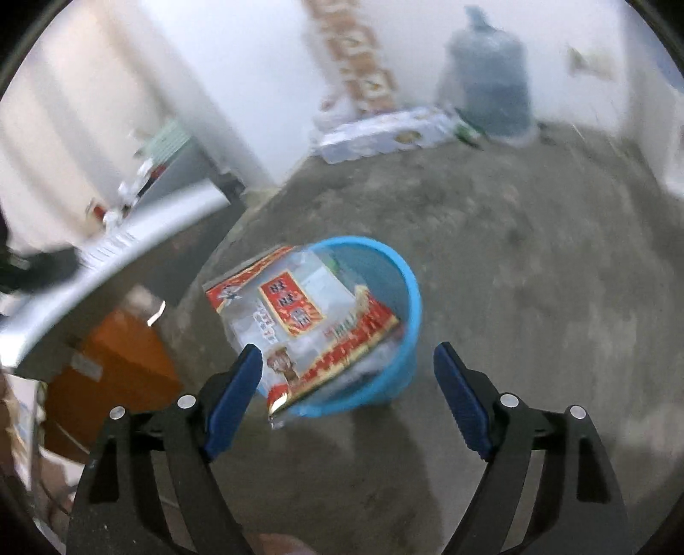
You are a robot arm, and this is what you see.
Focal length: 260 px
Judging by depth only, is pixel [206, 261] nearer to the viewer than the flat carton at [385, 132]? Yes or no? no
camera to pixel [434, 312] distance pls Maybe 51.8 centimeters.
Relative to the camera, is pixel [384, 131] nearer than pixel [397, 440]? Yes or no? no
